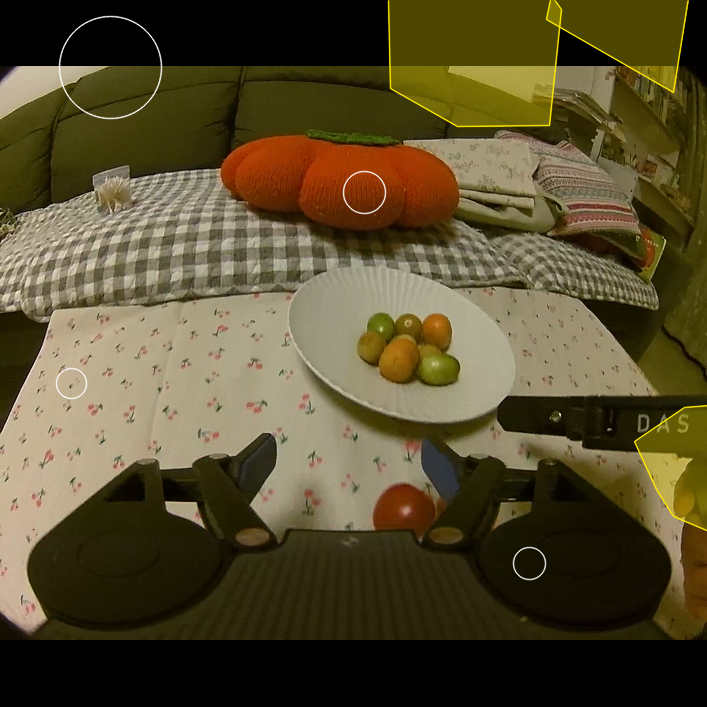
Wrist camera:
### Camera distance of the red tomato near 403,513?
Approximately 178 millimeters.

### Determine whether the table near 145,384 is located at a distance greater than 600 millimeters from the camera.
Nope.

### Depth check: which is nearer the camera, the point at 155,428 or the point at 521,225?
Should be the point at 155,428.

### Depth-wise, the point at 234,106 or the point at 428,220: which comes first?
the point at 428,220

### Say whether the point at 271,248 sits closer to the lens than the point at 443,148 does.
Yep.

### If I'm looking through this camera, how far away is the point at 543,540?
I'd say 52 millimeters.

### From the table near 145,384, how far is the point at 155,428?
About 52 millimeters, straight-line.

